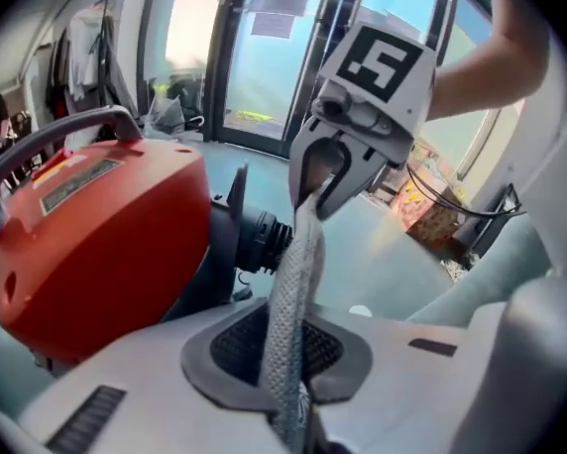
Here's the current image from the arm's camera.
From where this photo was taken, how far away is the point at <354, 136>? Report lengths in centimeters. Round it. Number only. 13
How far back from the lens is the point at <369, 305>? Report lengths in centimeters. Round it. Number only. 52
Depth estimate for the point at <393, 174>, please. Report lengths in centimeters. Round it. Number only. 126
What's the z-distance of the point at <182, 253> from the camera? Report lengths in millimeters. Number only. 75
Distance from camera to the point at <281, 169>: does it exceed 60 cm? yes
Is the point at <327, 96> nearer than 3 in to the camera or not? no
